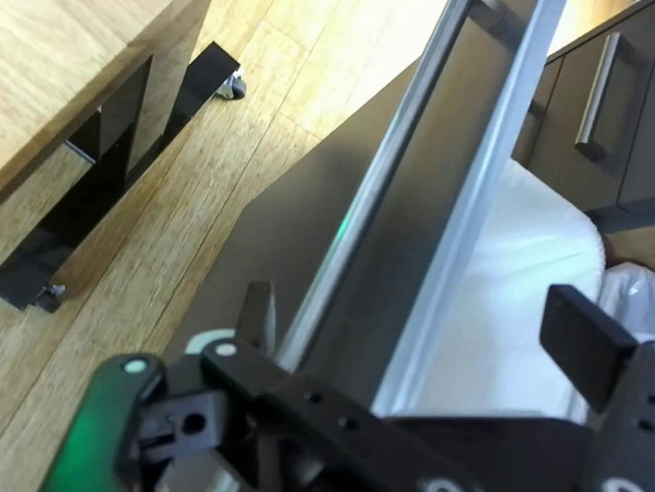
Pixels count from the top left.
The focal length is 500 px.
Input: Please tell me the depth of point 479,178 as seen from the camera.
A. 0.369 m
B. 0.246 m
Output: B
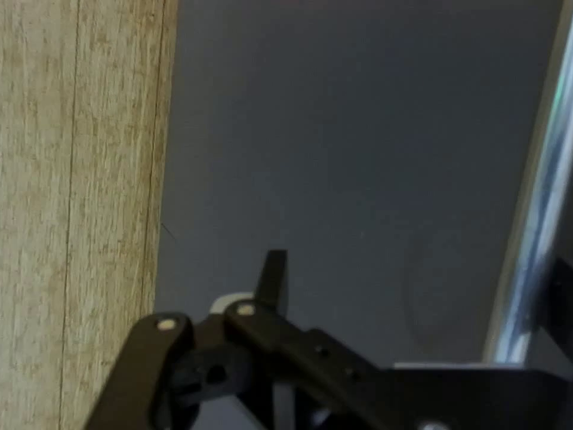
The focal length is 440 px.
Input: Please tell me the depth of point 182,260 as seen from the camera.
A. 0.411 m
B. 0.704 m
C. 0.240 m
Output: B
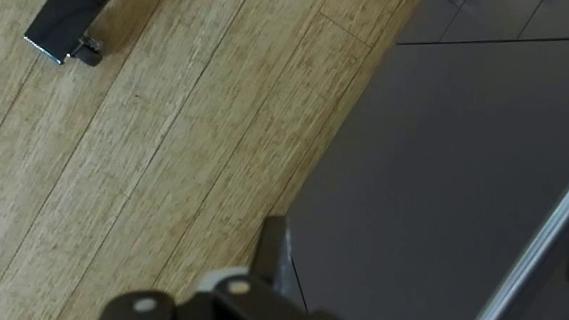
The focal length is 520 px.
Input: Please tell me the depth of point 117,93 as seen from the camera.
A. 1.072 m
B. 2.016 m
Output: A
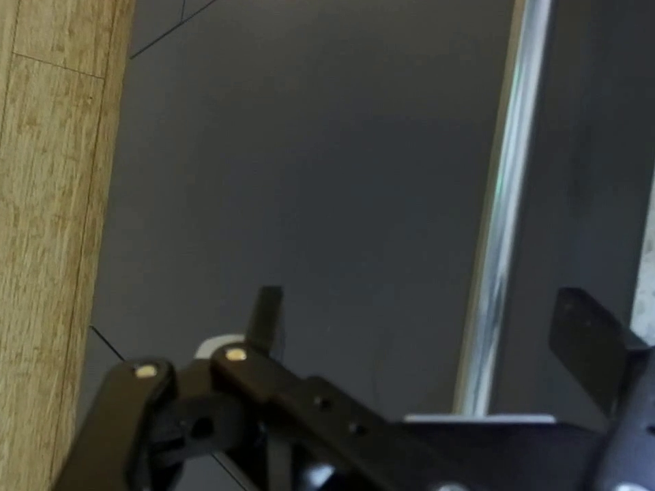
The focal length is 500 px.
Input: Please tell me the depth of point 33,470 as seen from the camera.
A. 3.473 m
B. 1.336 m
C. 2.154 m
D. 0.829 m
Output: D
